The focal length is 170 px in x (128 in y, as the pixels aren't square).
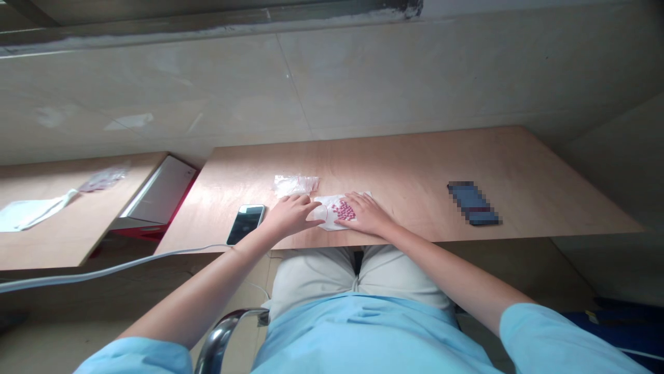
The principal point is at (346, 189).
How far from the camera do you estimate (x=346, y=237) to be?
0.438 meters

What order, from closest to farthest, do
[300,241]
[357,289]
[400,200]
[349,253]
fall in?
1. [357,289]
2. [300,241]
3. [400,200]
4. [349,253]

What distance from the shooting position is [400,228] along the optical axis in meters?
0.384

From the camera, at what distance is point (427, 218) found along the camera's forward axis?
1.490 feet

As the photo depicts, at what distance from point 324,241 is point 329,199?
0.500ft

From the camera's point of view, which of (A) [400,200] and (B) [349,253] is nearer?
(A) [400,200]

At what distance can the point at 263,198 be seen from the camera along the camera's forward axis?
0.522 metres

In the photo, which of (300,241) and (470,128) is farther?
(470,128)

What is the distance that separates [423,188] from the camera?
1.660ft

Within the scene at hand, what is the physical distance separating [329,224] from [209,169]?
52.1cm

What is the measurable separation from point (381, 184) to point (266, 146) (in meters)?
0.482

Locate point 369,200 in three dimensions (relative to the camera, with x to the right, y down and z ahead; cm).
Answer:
(6.5, 4.2, 47.0)

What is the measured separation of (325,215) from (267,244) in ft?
0.558

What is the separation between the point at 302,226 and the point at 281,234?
57 millimetres

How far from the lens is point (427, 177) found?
526mm

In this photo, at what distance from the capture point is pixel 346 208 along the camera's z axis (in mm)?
482

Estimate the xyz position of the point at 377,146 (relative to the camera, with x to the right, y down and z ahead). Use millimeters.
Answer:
(114, -208, 623)

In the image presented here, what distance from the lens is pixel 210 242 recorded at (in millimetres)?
445

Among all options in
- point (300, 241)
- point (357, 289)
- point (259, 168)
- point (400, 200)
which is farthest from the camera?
point (259, 168)

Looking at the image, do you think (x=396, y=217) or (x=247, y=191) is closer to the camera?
(x=396, y=217)

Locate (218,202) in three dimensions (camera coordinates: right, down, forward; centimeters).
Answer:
(-40.0, 5.4, 52.8)

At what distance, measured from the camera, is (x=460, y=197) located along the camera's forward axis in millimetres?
500

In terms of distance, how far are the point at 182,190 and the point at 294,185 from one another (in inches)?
23.11
